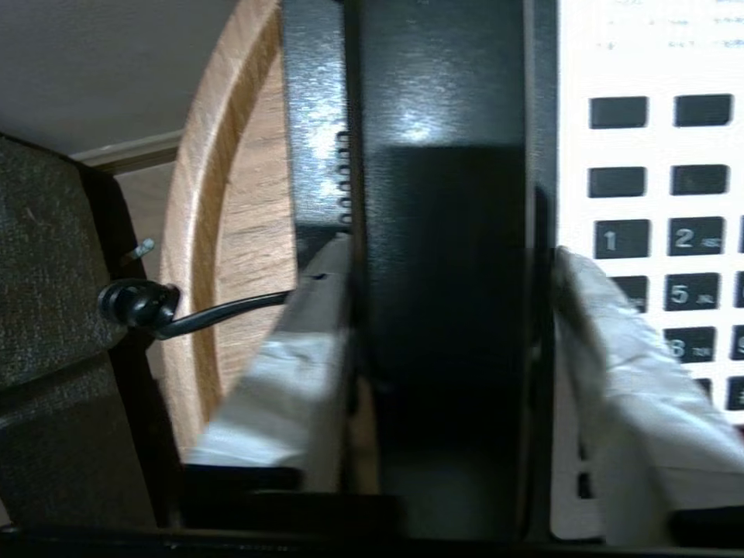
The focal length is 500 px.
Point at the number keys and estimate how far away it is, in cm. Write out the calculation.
Location: (694, 235)
Edges: (669, 236), (723, 236)
Apparent size = 723 − 669 = 54 px
Physical size ≈ 1.5 cm
Depth = focal length × physical size ÷ apparent size = 500 × 1.5 ÷ 54 = 13.9 cm
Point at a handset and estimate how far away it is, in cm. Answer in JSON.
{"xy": [446, 156], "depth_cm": 7.9}
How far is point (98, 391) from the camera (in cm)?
61.2
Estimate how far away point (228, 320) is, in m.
0.170
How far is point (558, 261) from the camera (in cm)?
12.7
